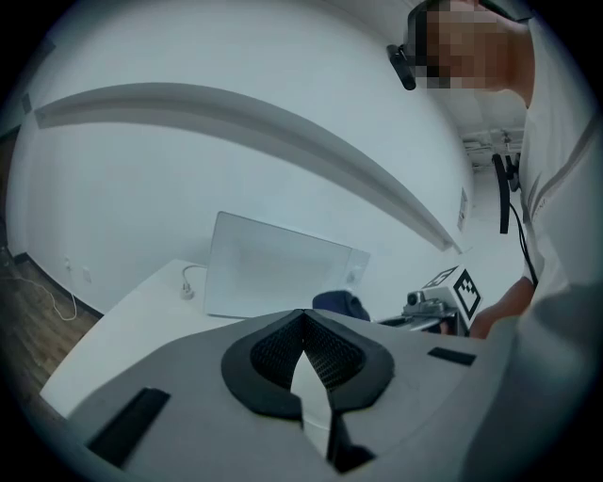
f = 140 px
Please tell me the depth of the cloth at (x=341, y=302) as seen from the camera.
That's 147 millimeters.
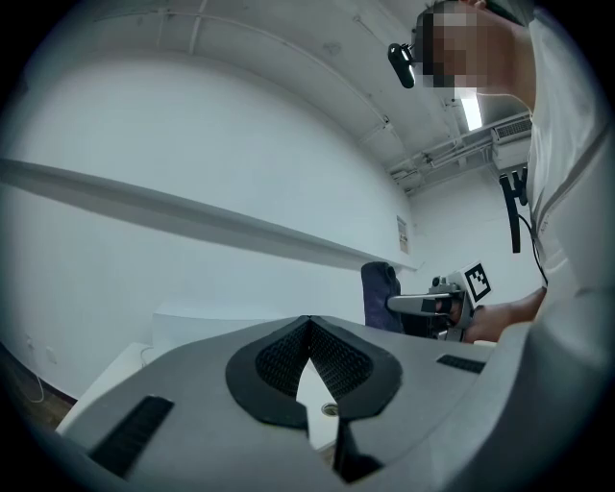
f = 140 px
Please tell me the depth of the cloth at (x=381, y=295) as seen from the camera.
That's 215 millimeters.
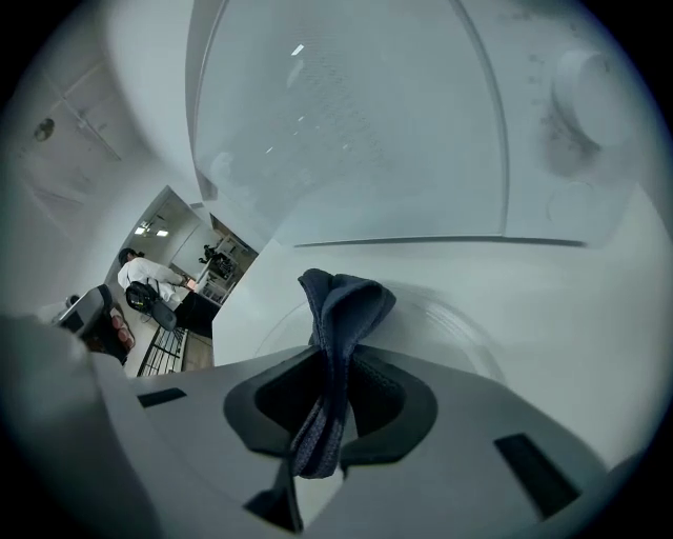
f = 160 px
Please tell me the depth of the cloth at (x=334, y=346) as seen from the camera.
That's 87 millimeters.
